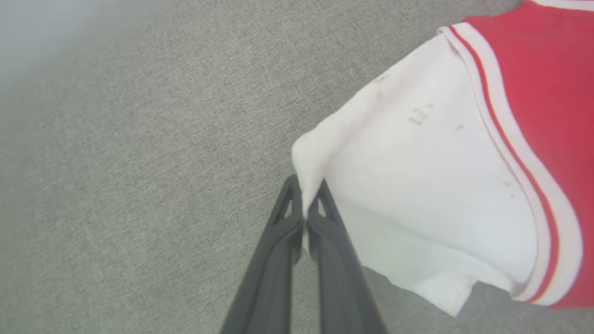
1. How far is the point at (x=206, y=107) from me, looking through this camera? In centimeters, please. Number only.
18.7
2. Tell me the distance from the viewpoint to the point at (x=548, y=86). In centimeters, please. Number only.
15.3
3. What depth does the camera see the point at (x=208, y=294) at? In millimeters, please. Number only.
159
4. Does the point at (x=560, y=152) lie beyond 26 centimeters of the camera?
no
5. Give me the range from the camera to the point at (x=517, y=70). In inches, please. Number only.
6.2
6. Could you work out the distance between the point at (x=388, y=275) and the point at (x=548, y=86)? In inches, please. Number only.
6.1
